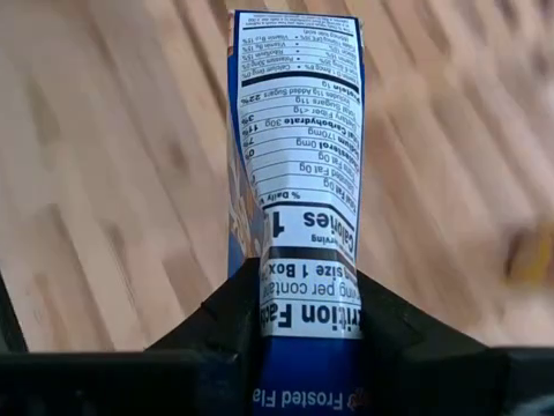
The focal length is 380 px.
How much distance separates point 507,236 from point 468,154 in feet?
0.324

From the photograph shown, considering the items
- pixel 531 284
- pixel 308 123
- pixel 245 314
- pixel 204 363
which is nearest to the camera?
pixel 204 363

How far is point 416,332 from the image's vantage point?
0.065 metres

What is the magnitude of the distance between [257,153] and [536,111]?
465mm

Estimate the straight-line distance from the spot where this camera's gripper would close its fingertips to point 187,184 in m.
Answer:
0.346

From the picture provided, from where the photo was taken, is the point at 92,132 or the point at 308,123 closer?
the point at 308,123

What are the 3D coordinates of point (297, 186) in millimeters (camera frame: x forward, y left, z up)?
(84, -4, 5)

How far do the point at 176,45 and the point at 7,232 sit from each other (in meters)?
0.306

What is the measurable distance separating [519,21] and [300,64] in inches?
18.78

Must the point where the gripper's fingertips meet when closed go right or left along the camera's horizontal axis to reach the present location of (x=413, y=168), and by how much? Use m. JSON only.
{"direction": "right", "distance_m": 0.148}

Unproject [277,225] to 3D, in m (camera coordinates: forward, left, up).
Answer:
(0.080, 0.000, -0.004)

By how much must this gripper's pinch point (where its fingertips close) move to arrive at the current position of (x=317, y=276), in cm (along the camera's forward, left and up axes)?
(-3.4, -0.3, 0.5)

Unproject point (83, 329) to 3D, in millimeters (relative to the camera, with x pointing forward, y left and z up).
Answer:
(416, 222, -139)

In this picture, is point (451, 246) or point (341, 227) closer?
point (341, 227)

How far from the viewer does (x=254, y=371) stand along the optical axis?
0.233 feet

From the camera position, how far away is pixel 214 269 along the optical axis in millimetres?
421

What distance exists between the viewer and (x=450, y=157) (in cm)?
43.0

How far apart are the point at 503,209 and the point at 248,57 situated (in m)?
0.412

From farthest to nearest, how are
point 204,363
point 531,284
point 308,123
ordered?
1. point 531,284
2. point 308,123
3. point 204,363

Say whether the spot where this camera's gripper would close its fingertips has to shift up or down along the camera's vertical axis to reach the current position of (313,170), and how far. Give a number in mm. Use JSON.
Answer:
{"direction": "up", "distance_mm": 27}

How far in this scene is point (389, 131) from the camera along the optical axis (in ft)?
1.430

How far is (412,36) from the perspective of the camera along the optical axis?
44.9 centimetres

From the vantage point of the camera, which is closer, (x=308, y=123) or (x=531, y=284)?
(x=308, y=123)

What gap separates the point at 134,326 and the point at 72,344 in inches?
2.99

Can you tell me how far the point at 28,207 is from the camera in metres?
0.436

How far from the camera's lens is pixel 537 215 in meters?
0.419

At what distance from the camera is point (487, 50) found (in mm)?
444
